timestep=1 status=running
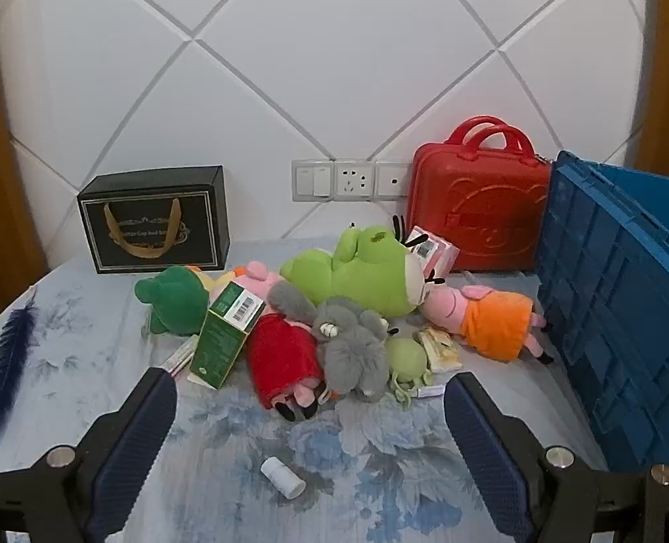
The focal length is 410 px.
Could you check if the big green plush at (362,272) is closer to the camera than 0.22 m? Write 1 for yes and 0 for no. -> 0
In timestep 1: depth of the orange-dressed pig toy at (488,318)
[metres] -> around 0.541 m
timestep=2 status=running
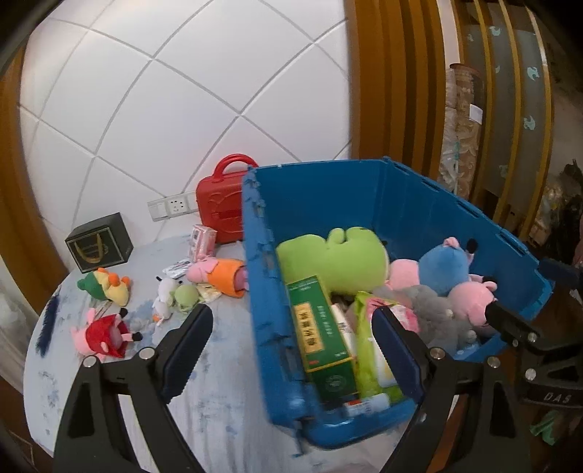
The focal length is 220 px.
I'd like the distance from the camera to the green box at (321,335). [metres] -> around 0.253 m
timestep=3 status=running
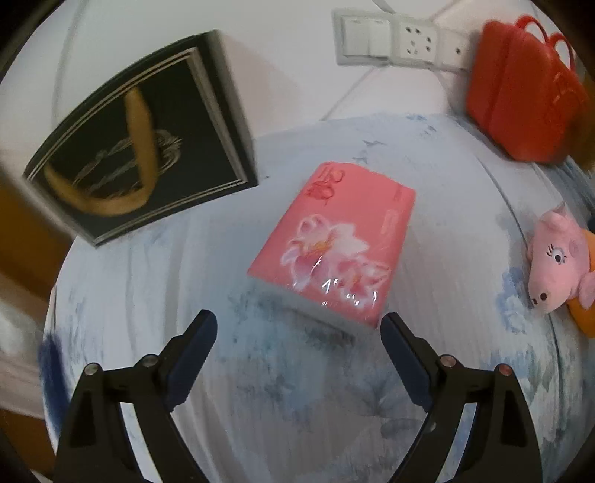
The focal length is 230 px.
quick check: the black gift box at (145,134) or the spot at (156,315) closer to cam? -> the black gift box at (145,134)
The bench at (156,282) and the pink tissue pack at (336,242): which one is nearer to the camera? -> the pink tissue pack
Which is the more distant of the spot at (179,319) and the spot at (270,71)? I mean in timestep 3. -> the spot at (270,71)
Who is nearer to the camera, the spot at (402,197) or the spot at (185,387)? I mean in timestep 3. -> the spot at (185,387)
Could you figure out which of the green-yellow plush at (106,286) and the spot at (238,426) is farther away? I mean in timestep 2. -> the green-yellow plush at (106,286)
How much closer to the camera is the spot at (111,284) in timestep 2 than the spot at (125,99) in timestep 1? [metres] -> 0.110 m
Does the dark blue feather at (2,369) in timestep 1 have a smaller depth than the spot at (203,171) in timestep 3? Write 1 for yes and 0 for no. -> 0
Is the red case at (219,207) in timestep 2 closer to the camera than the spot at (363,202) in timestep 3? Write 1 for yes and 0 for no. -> 0
